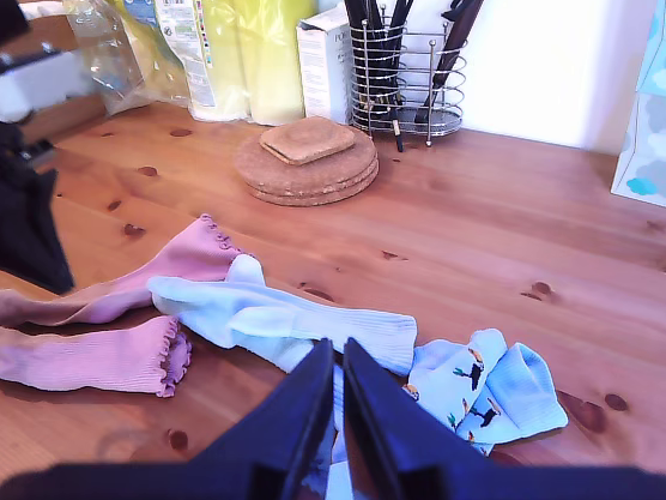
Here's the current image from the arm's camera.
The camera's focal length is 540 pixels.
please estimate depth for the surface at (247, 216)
62.8 centimetres.
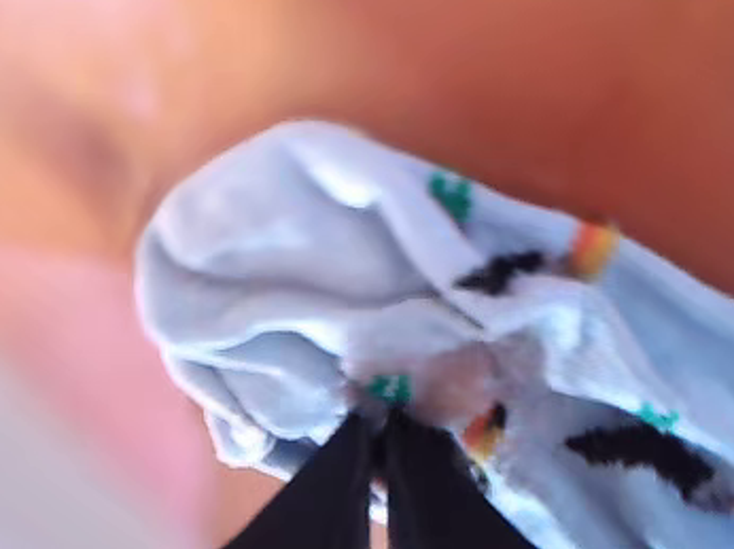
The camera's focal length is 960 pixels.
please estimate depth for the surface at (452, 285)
11.8 centimetres.
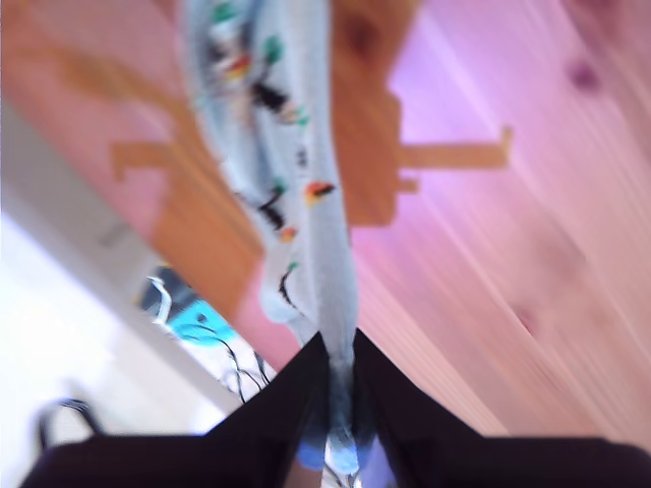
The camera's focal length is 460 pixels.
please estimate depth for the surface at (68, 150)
23.0 centimetres.
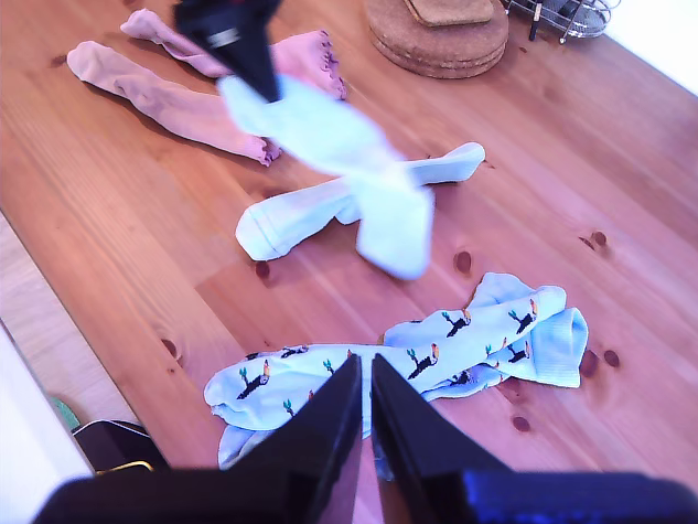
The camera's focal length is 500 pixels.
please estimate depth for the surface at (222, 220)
45.5 centimetres.
